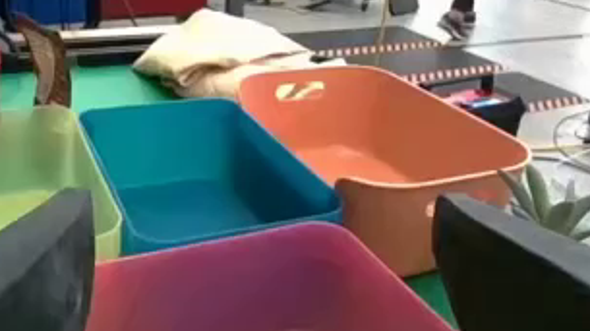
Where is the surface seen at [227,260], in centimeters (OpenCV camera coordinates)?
(-3.5, 4.8, 32.6)

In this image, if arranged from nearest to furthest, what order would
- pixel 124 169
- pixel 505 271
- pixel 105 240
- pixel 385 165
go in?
pixel 505 271, pixel 105 240, pixel 124 169, pixel 385 165

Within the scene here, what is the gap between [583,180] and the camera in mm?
2776

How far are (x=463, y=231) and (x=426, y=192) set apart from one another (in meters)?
0.28

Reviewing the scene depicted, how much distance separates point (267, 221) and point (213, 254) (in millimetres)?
140

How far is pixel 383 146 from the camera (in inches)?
22.30

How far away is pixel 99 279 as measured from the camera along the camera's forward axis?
29.1 centimetres

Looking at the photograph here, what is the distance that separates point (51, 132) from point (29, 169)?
1.30 inches

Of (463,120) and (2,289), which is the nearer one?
(2,289)

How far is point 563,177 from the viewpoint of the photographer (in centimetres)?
280.9

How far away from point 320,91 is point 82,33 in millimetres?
435

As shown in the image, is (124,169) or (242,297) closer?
(242,297)

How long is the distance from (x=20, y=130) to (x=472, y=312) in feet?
1.36

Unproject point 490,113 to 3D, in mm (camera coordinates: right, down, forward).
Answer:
(652, -182, 2243)

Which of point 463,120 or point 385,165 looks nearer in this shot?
point 463,120

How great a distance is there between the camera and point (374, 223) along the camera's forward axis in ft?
1.27

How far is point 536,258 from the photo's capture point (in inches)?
3.38

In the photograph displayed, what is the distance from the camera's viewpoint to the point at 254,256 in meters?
0.33

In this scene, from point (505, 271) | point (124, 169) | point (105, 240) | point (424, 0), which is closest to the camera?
point (505, 271)

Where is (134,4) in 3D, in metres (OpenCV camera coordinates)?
(-0.768, -0.765, 2.904)

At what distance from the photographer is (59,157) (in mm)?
461

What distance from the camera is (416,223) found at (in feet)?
1.30

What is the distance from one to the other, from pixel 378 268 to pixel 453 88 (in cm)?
213.6
